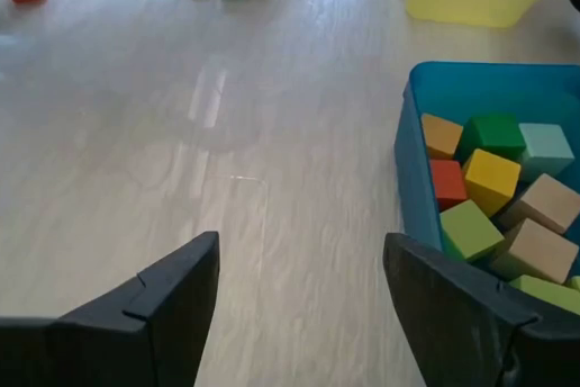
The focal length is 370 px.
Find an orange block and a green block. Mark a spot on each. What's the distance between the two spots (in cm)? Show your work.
Orange block: pixel (449, 183), depth ≈ 23.4 cm
Green block: pixel (473, 236), depth ≈ 21.2 cm
Gap across the image ≈ 3.2 cm
Depth gap = 23.4 − 21.2 = 2.2 cm
Straight-line distance = √(gap across the image² + depth gap²) = √(3.2² + 2.2²) = 3.9 cm
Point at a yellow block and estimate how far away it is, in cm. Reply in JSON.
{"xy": [491, 171], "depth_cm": 23.5}
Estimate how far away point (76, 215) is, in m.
0.273
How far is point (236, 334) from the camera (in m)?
0.223
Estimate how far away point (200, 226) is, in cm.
26.4
